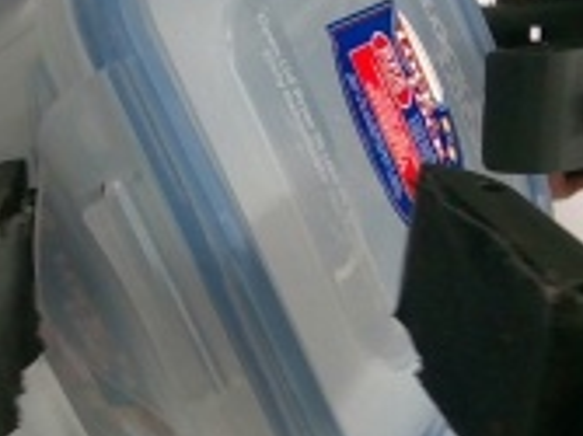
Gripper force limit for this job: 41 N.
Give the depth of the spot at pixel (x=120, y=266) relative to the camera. Somewhere near 8.8 cm.
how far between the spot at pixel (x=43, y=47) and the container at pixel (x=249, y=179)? I get 2.9 cm.
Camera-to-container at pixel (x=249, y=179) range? 9.3 cm.
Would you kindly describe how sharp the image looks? The image is rather blurry and low in resolution, so the small print is hard to read.
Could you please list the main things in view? Plastic container, label, black gripper parts
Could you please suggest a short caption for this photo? Clear plastic container near black gripper
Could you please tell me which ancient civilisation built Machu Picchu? The Inca
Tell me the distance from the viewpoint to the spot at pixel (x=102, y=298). Somewhere near 8.3 cm.
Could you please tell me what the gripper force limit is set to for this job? 41 N
